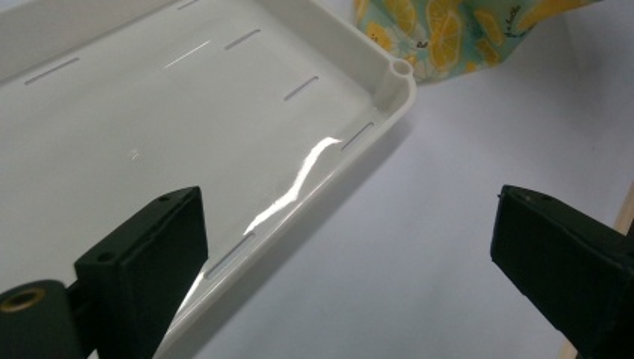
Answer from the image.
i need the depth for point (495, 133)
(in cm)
25.4 cm

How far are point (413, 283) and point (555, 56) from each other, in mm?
269 mm

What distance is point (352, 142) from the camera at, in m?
0.230 m

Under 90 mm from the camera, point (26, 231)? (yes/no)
No

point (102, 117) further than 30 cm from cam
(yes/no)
No

